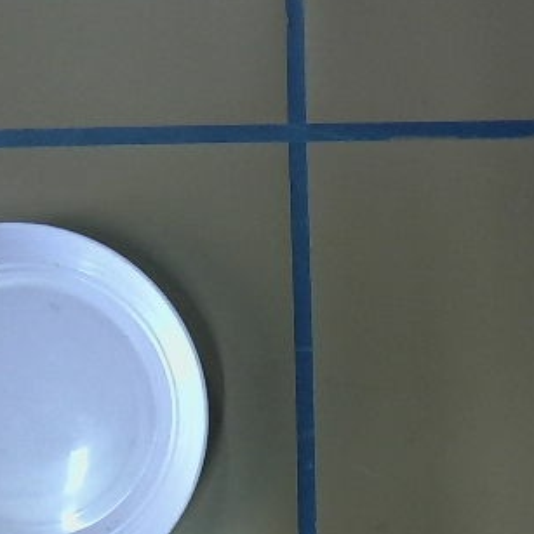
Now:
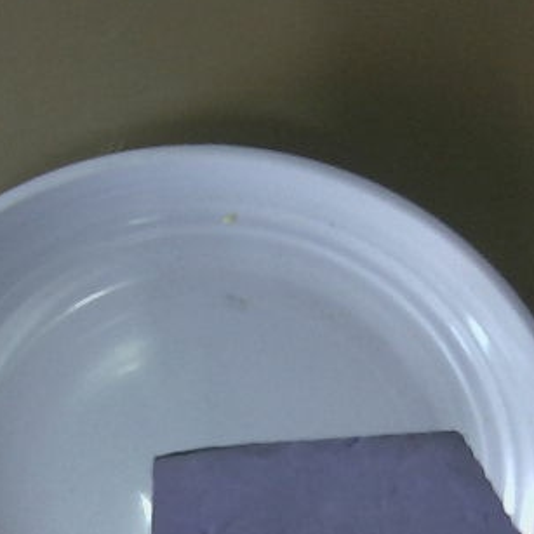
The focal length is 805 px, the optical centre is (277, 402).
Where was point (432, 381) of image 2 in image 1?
[150, 362]
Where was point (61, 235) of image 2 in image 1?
out of view
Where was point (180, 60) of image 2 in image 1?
[45, 195]
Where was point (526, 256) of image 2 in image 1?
[202, 305]
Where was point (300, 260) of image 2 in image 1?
[88, 290]
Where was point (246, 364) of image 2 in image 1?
[56, 340]
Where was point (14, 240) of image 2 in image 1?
out of view
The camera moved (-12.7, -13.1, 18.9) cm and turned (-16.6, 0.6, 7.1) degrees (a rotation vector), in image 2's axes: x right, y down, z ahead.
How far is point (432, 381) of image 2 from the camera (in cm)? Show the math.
Same point in image 1: (150, 362)
Lens distortion: small
Without the rotation = (150, 362) rotated by (16.6, -0.6, -7.1) degrees = (115, 136)
Shift in x = 115 - 432 = -317 px
Pixels from centre = 115 - 277 = -162 px
Depth = (focal length * move right - pixels from centre * move ahead) / shift = (805 * (-12.7) - (-162) * 18.9) / (-317) = (-10223.5 - (-3061.8)) / (-317) = -7161.7 / (-317) = 22.6 cm
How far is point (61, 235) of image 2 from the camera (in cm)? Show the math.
Same point in image 1: out of view, so can't triangulate
Depth by eye ~ 19.6 cm
